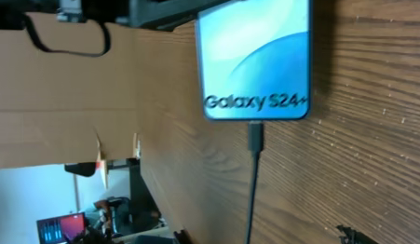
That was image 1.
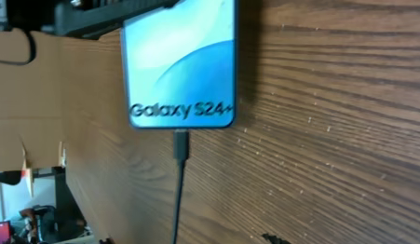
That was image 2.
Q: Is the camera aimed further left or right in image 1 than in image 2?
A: left
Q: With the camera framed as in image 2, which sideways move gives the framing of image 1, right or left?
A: left
